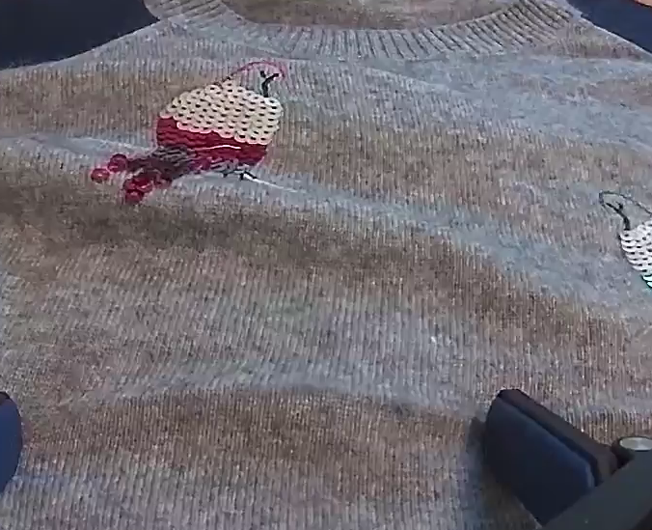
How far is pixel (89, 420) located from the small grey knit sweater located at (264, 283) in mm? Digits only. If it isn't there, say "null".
56

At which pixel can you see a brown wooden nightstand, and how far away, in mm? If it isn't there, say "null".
null

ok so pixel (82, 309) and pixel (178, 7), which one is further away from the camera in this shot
pixel (178, 7)

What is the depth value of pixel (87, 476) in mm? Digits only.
145

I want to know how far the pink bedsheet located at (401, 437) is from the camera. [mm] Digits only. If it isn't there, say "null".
null

